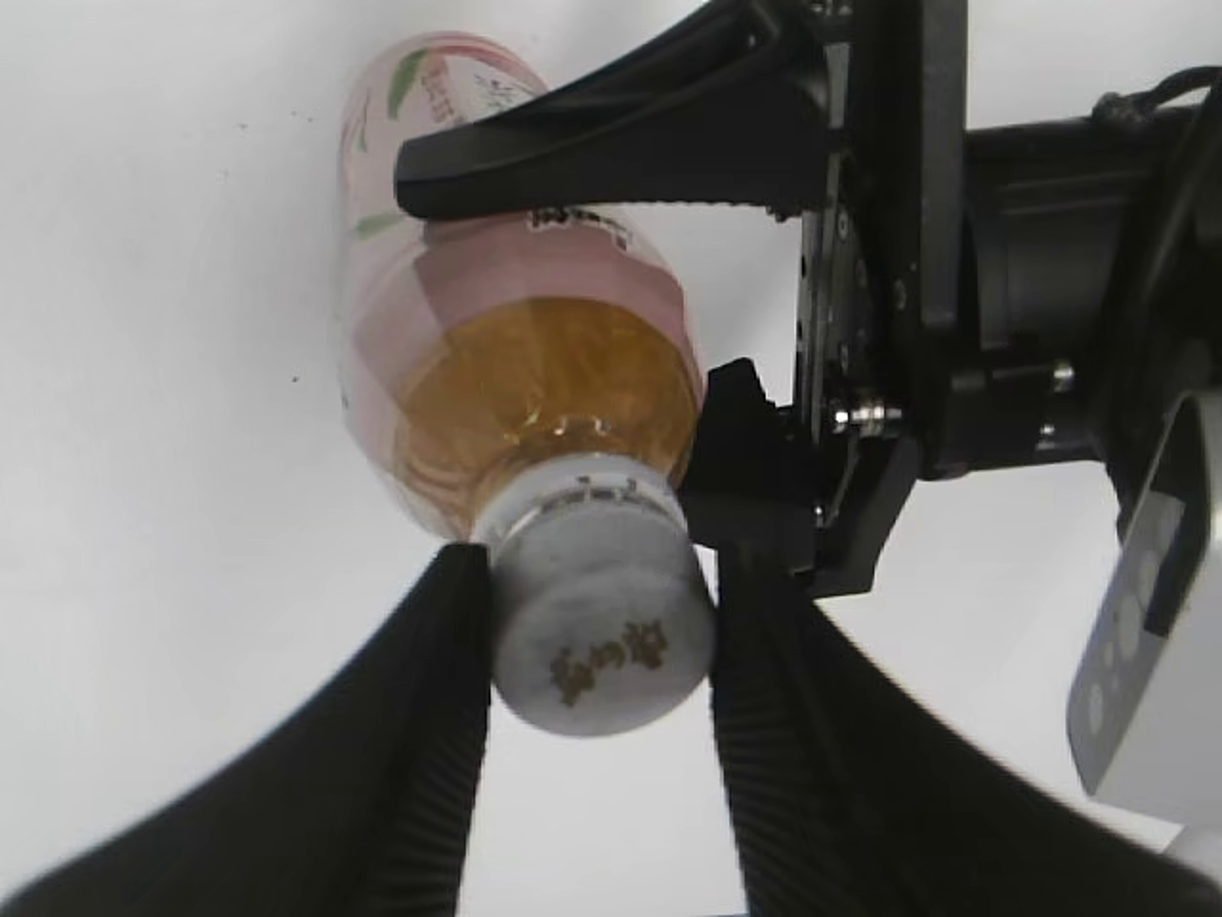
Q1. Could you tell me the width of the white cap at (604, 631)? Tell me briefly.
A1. Approximately 0.025 m.

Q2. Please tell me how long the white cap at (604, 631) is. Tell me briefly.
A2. It's 0.036 m long.

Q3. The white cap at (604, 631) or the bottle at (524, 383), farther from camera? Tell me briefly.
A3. The bottle is the farther one.

